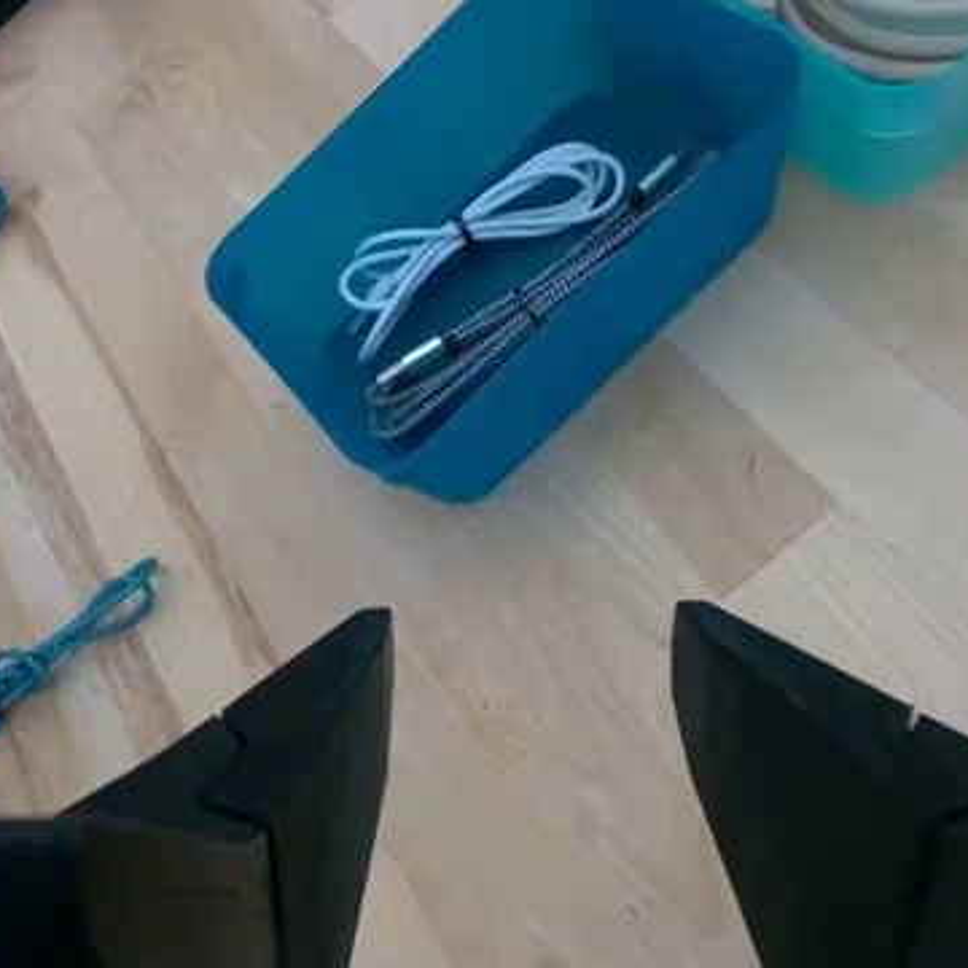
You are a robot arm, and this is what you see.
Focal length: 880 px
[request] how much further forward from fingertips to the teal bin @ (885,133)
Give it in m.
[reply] 0.202 m ahead.
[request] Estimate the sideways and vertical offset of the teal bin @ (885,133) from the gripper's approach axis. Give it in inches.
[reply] It's 5.1 in to the right and 2.5 in up.
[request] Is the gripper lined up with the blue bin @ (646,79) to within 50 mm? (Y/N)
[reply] N
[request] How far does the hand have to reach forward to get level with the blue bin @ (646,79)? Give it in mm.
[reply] That'd be 284 mm.
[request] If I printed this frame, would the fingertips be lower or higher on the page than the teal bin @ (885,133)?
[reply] The fingertips are lower in the frame.
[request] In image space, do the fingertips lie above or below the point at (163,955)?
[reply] In the image, the fingertips are above the point at (163,955).
